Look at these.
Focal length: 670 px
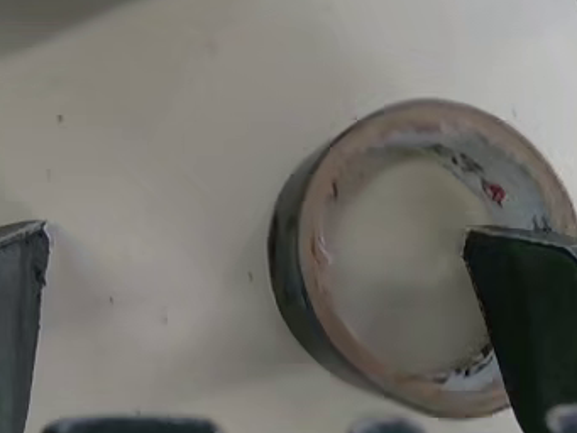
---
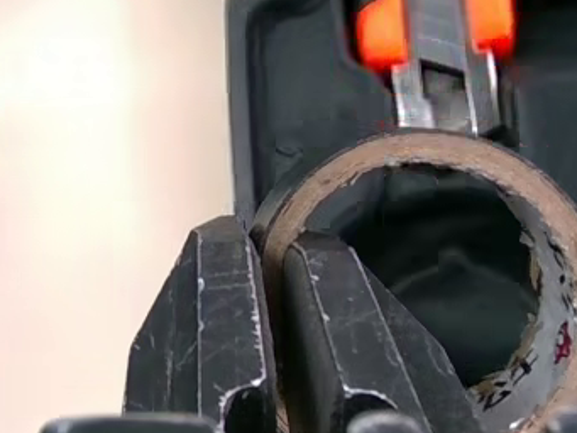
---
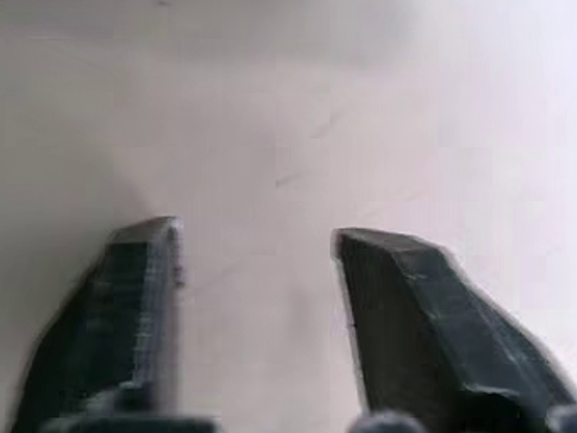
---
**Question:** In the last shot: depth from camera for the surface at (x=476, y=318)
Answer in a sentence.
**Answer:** The surface at (x=476, y=318) appears at a camera distance of 0.077 meters.

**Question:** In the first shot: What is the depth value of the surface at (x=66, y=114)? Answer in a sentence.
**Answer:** The surface at (x=66, y=114) has a depth from the camera of 0.108 meters.

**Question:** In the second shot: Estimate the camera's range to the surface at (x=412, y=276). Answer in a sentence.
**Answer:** From where the picture was taken, the surface at (x=412, y=276) is about 0.111 meters away.

